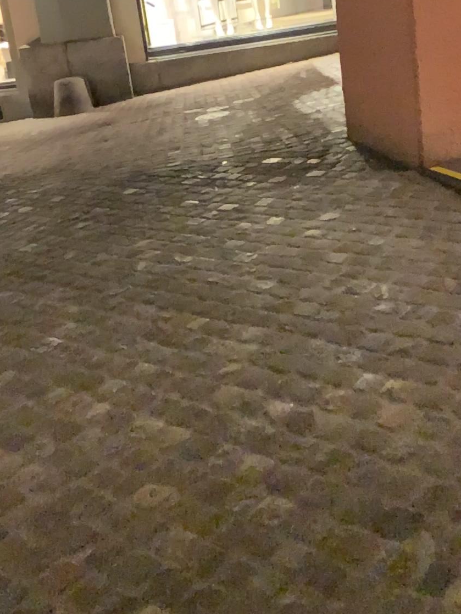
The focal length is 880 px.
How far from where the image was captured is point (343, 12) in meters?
4.42

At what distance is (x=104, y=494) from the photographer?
7.56ft

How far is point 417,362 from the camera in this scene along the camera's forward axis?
2547 millimetres

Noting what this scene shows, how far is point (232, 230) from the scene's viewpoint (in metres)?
3.92

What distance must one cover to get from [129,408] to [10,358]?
27.9 inches

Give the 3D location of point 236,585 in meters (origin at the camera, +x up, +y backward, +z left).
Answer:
(-0.58, -1.90, -0.01)

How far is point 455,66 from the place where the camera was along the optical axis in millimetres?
4096

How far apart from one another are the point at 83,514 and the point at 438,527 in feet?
2.86

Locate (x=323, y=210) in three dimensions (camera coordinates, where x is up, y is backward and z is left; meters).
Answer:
(0.44, -3.94, -0.42)

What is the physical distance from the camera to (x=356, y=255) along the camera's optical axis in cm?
336

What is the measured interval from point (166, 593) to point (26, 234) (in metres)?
2.87

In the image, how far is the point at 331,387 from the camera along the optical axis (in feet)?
8.32

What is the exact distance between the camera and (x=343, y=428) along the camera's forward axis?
7.68 feet

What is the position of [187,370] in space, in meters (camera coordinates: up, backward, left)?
(-0.20, -2.82, 0.14)

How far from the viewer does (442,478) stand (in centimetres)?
207
